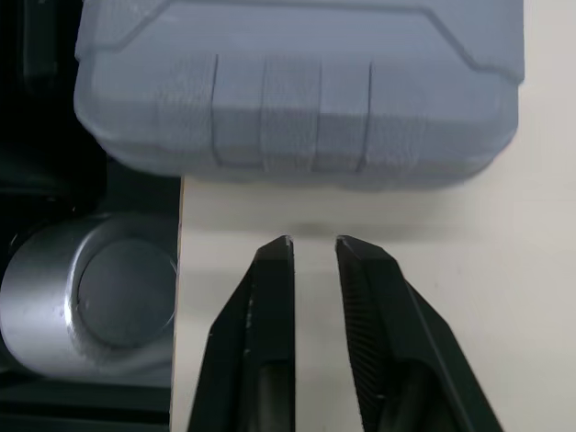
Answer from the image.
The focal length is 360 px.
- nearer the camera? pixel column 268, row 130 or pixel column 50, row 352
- Pixel column 268, row 130.
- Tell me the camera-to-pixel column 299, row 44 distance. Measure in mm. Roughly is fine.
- 83 mm.
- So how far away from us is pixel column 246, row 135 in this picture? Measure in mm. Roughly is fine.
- 86 mm.
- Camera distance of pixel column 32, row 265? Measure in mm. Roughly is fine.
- 200 mm.
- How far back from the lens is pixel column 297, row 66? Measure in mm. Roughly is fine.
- 82 mm.
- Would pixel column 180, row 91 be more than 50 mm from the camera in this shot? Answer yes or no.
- Yes.
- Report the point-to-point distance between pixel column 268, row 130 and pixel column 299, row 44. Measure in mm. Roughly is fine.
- 21 mm.
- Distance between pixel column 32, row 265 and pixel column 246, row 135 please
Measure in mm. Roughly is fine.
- 182 mm.
